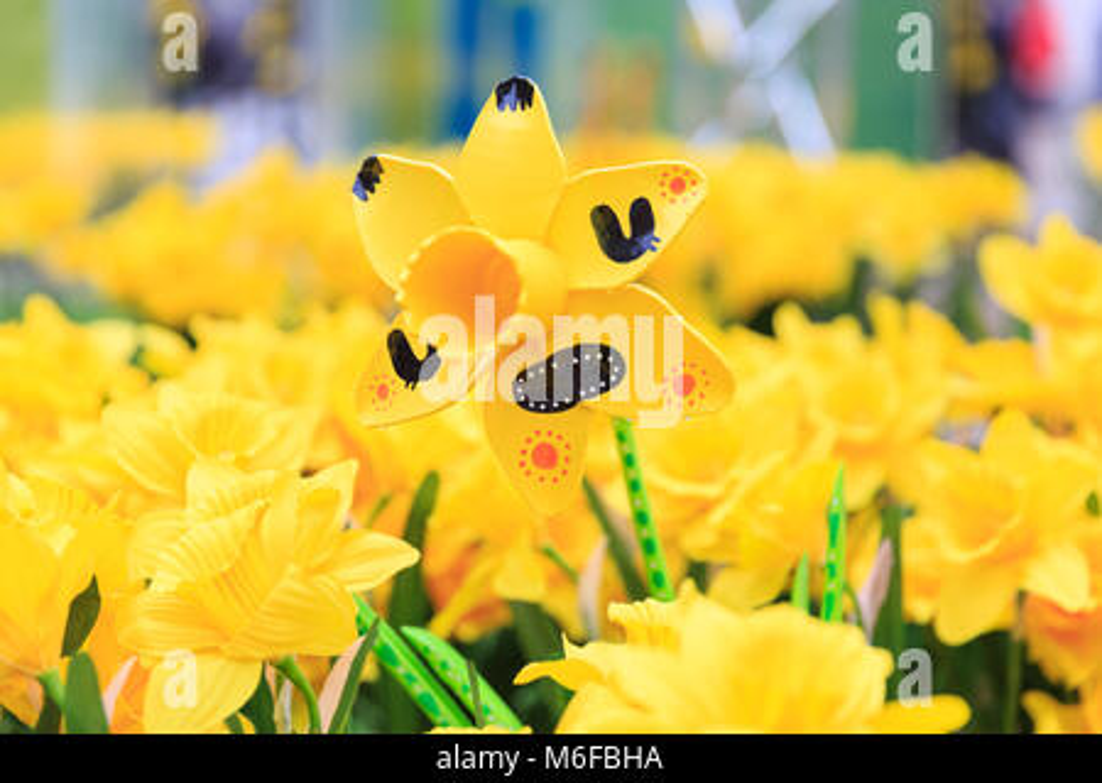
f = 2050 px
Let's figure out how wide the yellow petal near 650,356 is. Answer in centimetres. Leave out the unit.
3.1
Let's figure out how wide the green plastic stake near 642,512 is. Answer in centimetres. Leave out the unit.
0.6
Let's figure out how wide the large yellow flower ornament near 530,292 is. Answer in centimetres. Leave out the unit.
10.7
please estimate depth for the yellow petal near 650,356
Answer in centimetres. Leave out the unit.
52.9
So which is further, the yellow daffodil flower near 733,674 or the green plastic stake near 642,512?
green plastic stake
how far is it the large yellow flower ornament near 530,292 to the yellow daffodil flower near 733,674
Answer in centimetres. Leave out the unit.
11.9
